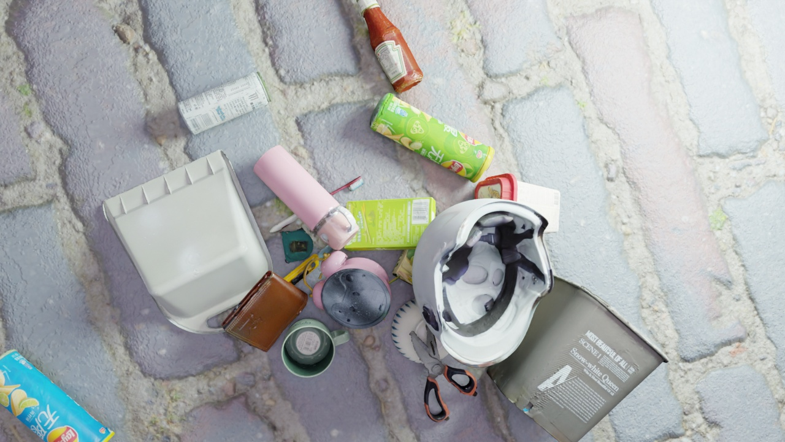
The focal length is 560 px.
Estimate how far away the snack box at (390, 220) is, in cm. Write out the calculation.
Endpoints: (345, 206), (435, 202)
True span ≈ 15.4 cm
Span in the image = sqrt((435 - 345)^2 + (206 - 202)^2) = 90 px
Depth = focal length * true span / span in the image = 560 * 15.4 / 90 = 95.8 cm
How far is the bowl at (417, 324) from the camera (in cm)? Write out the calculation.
Endpoints: (407, 301), (442, 359)
True span ≈ 11.8 cm
Span in the image = sqrt((442 - 407)^2 + (359 - 301)^2) = 68 px
Depth = focal length * true span / span in the image = 560 * 11.8 / 68 = 97.2 cm
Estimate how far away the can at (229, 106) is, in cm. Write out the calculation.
Endpoints: (183, 119), (264, 85)
True span ≈ 14.9 cm
Span in the image = sqrt((264 - 183)^2 + (119 - 85)^2) = 88 px
Depth = focal length * true span / span in the image = 560 * 14.9 / 88 = 94.8 cm
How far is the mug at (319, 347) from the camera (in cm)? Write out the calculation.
Endpoints: (284, 340), (333, 358)
True span ≈ 8.7 cm
Span in the image = sqrt((333 - 284)^2 + (358 - 340)^2) = 52 px
Depth = focal length * true span / span in the image = 560 * 8.7 / 52 = 93.7 cm
